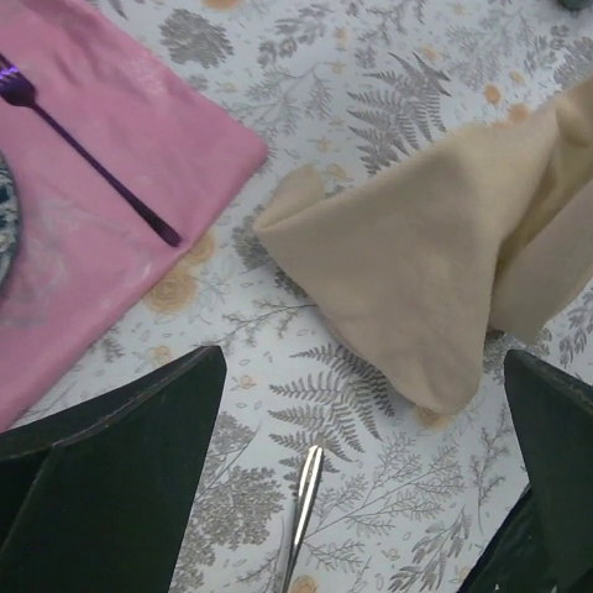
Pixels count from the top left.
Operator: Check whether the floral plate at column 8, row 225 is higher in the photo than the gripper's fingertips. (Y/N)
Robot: Y
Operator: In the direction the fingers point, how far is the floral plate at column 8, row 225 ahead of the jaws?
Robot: 167 millimeters
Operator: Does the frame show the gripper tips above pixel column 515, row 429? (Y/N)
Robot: Y
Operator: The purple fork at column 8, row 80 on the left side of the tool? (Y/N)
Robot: Y
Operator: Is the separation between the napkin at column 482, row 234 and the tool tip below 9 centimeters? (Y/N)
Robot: N
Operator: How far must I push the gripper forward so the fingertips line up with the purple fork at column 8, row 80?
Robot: 280 millimeters
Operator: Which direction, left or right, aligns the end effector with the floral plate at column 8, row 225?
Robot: left
